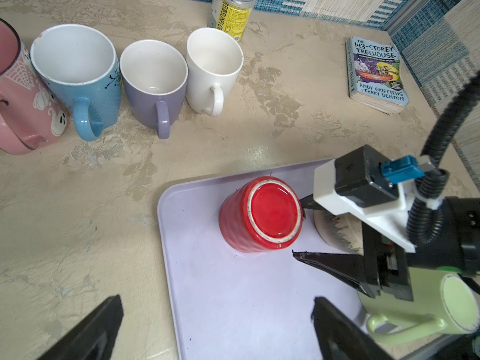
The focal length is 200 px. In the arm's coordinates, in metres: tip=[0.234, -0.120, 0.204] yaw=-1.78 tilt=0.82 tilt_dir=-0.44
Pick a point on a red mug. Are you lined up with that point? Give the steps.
Red mug: pixel (262, 212)
Going straight down, the gripper lands at: (180, 262)
Error right in the picture ≈ 0.079 m
Error up in the picture ≈ 0.052 m
Picture right, in the arm's axes = (cos(yaw), sin(yaw)) = (cos(-1.78), sin(-1.78)) = (-0.208, -0.978)
Picture up, in the arm's axes = (-sin(yaw), cos(yaw)) = (0.978, -0.208)
Move = error right · picture right + error up · picture up = 0.079 · (-0.208, -0.978) + 0.052 · (0.978, -0.208) = (0.034, -0.088) m
Target = tip + move = (0.234, -0.120) + (0.034, -0.088) = (0.268, -0.208) m
Distance to move = √(0.034² + (-0.088)²) = 0.094 m
Lined up (within 0.02 m)? 0.094 ≥ 0.02, so no
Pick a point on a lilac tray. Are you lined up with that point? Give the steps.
Lilac tray: pixel (241, 298)
Going straight down, the gripper lands at: (180, 262)
Error right in the picture ≈ 0.084 m
Error up in the picture ≈ -0.045 m
Picture right, in the arm's axes = (cos(yaw), sin(yaw)) = (cos(-1.78), sin(-1.78)) = (-0.208, -0.978)
Picture up, in the arm's axes = (-sin(yaw), cos(yaw)) = (0.978, -0.208)
Move = error right · picture right + error up · picture up = 0.084 · (-0.208, -0.978) + (-0.045) · (0.978, -0.208) = (-0.061, -0.073) m
Target = tip + move = (0.234, -0.120) + (-0.061, -0.073) = (0.173, -0.193) m
Distance to move = √((-0.061)² + (-0.073)²) = 0.095 m
Lined up (within 0.02 m)? 0.095 ≥ 0.02, so no
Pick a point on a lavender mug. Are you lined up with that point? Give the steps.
Lavender mug: pixel (153, 65)
Going straight down, the gripper lands at: (180, 262)
Error right in the picture ≈ -0.057 m
Error up in the picture ≈ 0.264 m
Picture right, in the arm's axes = (cos(yaw), sin(yaw)) = (cos(-1.78), sin(-1.78)) = (-0.208, -0.978)
Picture up, in the arm's axes = (-sin(yaw), cos(yaw)) = (0.978, -0.208)
Move = error right · picture right + error up · picture up = -0.057 · (-0.208, -0.978) + 0.264 · (0.978, -0.208) = (0.270, 0.001) m
Target = tip + move = (0.234, -0.120) + (0.270, 0.001) = (0.504, -0.119) m
Distance to move = √(0.270² + 0.001²) = 0.270 m
Lined up (within 0.02 m)? 0.270 ≥ 0.02, so no
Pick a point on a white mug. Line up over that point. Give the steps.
White mug: pixel (213, 50)
Going straight down, the gripper lands at: (180, 262)
Error right in the picture ≈ 0.032 m
Error up in the picture ≈ 0.292 m
Picture right, in the arm's axes = (cos(yaw), sin(yaw)) = (cos(-1.78), sin(-1.78)) = (-0.208, -0.978)
Picture up, in the arm's axes = (-sin(yaw), cos(yaw)) = (0.978, -0.208)
Move = error right · picture right + error up · picture up = 0.032 · (-0.208, -0.978) + 0.292 · (0.978, -0.208) = (0.279, -0.092) m
Target = tip + move = (0.234, -0.120) + (0.279, -0.092) = (0.513, -0.212) m
Distance to move = √(0.279² + (-0.092)²) = 0.294 m
Lined up already (within 0.02 m)? 0.294 ≥ 0.02, so no
